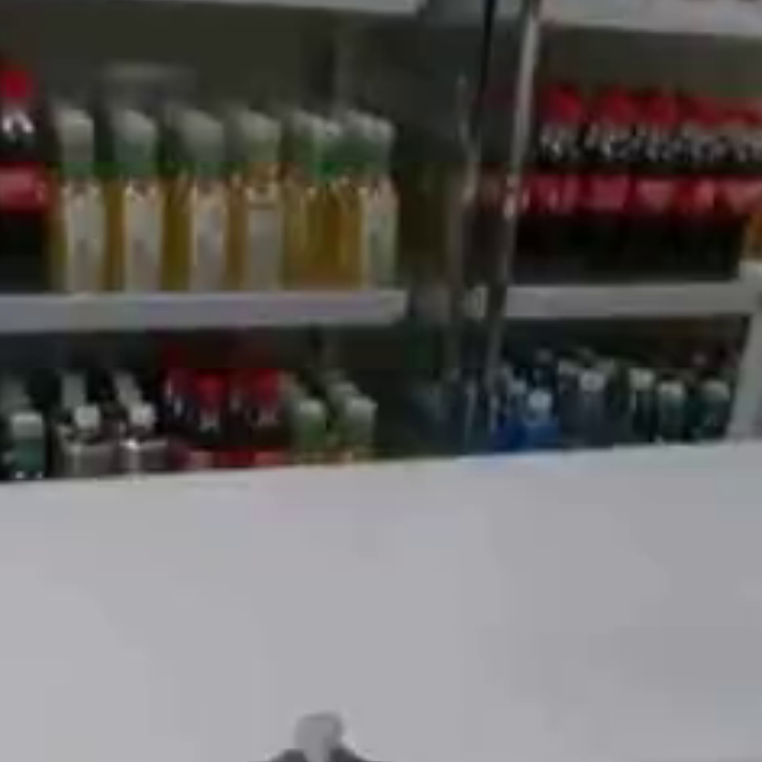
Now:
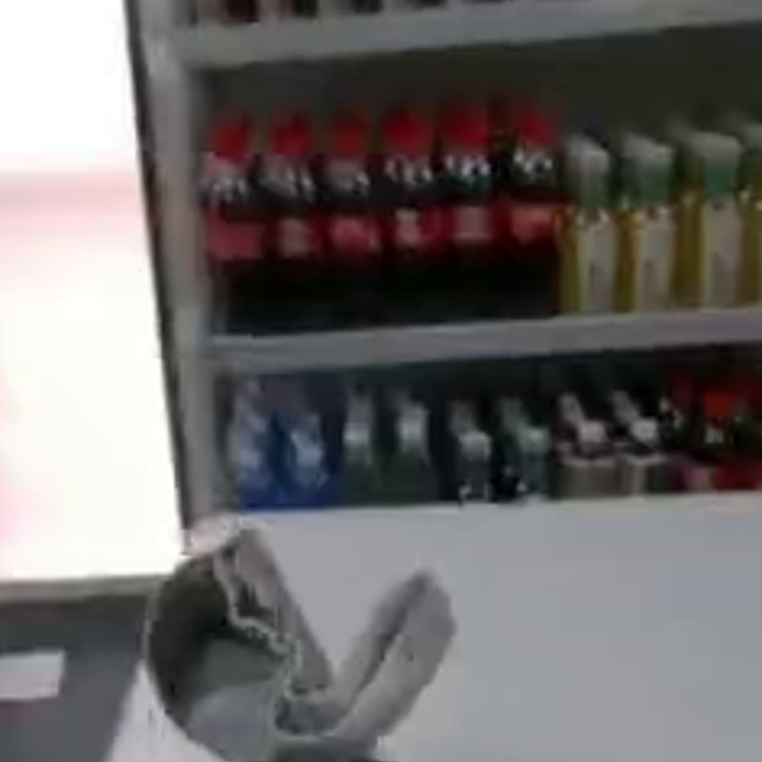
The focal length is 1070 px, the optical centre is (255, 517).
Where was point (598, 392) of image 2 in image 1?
[97, 374]
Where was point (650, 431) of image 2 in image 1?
[147, 415]
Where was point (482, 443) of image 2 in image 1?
out of view
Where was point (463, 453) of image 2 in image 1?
out of view
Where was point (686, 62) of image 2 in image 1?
[188, 44]
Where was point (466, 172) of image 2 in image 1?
out of view
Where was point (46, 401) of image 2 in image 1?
out of view
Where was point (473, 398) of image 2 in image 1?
out of view
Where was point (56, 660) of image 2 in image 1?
out of view
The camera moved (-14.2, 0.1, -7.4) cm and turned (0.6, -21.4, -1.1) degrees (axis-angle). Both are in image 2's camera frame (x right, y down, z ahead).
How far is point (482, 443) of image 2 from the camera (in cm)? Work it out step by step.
Same point in image 1: out of view, so can't triangulate
Depth by eye ≈ 136.5 cm
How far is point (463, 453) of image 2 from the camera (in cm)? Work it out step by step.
Same point in image 1: out of view, so can't triangulate
Depth by eye ≈ 137.1 cm
